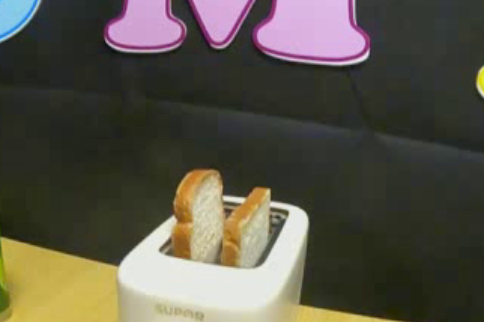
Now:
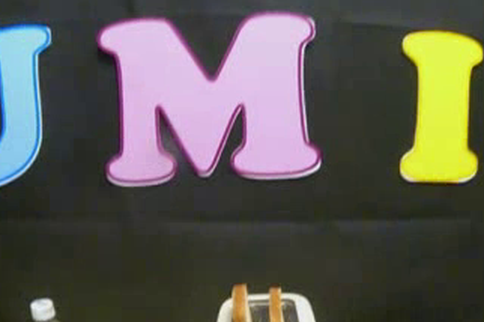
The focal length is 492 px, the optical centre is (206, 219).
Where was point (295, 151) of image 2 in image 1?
[337, 33]
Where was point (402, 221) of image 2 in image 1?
[471, 154]
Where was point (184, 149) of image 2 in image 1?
[197, 15]
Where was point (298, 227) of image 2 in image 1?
[333, 133]
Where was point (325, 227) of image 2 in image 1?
[368, 140]
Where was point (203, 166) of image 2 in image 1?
[218, 36]
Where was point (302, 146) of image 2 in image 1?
[347, 29]
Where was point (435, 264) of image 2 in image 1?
out of view
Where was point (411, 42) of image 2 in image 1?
out of view
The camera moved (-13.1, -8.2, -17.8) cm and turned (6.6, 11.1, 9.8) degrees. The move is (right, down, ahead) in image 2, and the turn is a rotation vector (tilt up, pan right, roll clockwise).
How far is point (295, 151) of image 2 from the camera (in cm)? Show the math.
Same point in image 1: (337, 33)
Lens distortion: too large to triangulate
Depth by eye ≈ 77.7 cm
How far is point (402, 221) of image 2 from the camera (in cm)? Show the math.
Same point in image 1: (471, 154)
Lens distortion: too large to triangulate
Depth by eye ≈ 81.7 cm
